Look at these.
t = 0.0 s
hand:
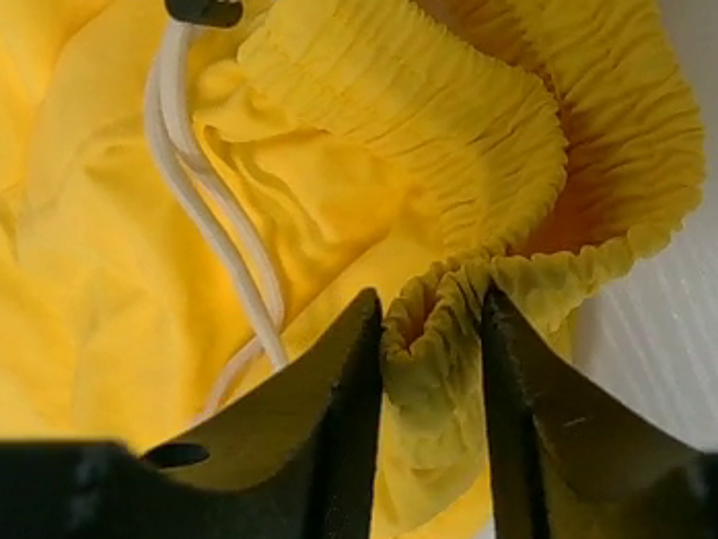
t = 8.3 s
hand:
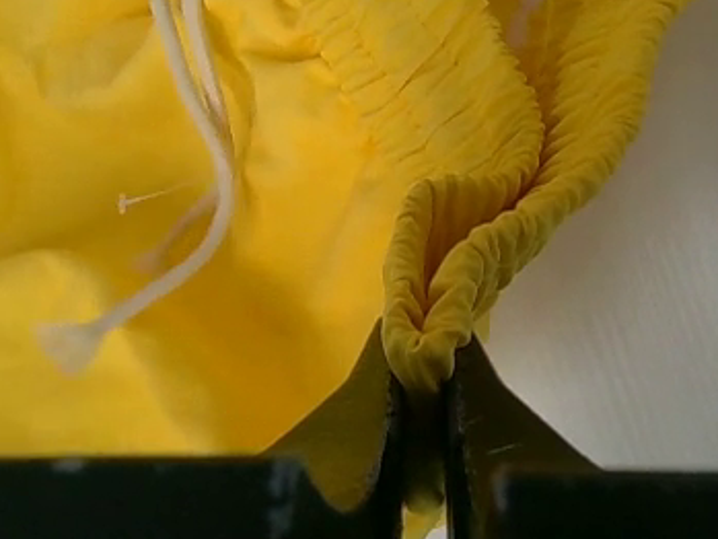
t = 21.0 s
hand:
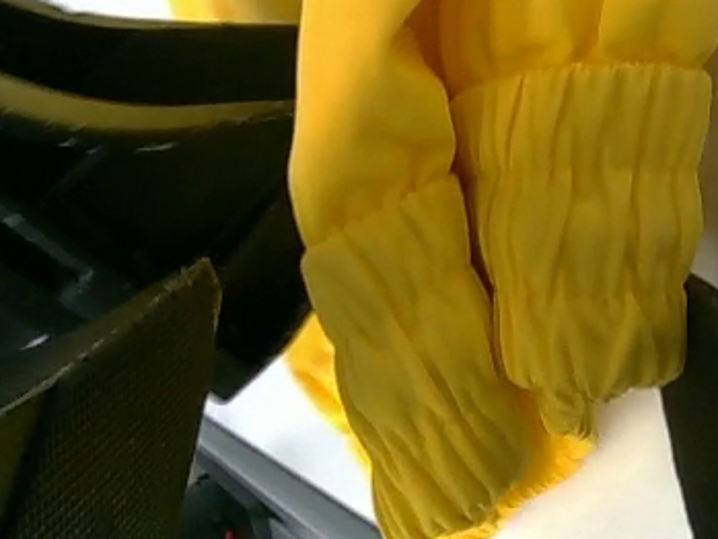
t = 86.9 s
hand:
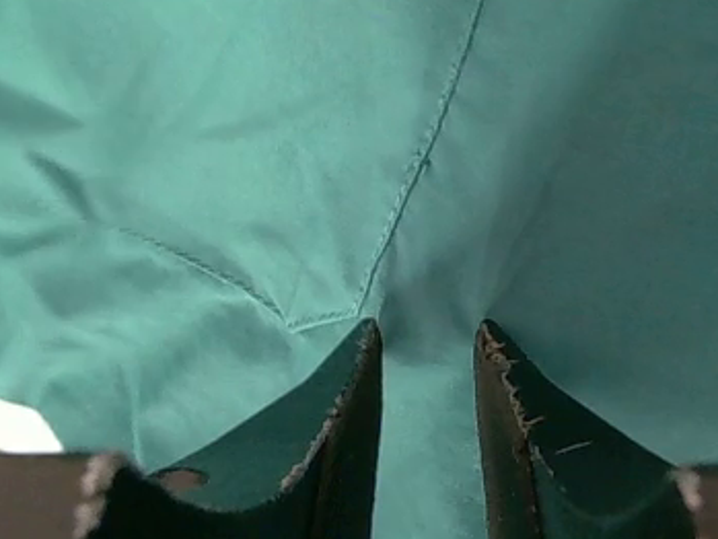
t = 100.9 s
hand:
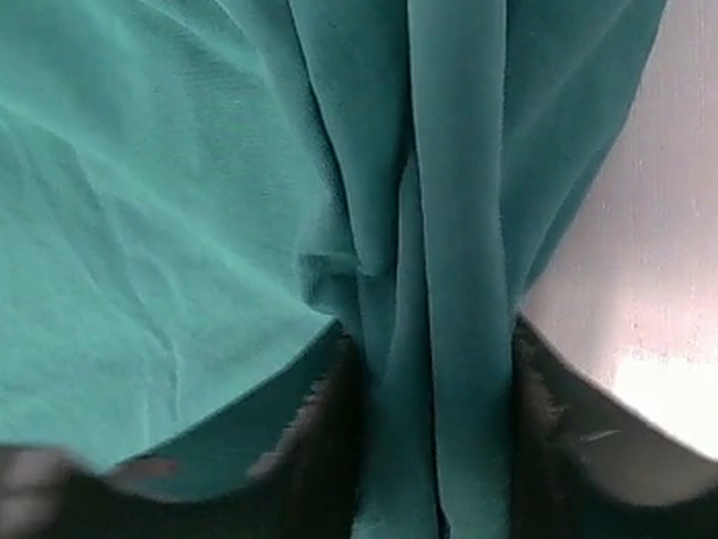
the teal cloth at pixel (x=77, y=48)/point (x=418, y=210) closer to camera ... Point (x=418, y=210).
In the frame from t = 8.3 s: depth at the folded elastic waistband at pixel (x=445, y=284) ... 13.7cm.
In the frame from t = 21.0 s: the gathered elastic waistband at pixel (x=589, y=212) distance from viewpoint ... 13.0cm.
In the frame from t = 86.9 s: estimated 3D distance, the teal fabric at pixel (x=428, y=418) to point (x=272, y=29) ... 8.2cm.
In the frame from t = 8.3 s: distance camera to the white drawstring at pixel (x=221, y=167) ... 26.3cm.
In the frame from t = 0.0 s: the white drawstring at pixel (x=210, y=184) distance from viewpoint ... 22.4cm.
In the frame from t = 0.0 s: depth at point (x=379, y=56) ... 17.0cm.
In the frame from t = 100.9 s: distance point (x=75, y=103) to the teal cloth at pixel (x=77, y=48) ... 1.3cm.
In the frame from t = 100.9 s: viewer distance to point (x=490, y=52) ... 12.4cm.
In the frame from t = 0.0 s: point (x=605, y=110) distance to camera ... 17.3cm.
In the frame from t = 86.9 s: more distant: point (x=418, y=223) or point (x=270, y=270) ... Point (x=270, y=270).
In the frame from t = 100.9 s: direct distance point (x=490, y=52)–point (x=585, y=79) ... 2.2cm.
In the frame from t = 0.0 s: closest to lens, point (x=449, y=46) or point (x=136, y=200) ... Point (x=449, y=46).
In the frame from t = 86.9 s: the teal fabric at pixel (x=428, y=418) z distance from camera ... 16.2cm.
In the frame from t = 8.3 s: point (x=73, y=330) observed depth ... 28.0cm.
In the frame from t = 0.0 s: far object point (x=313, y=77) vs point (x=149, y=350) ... Point (x=149, y=350).
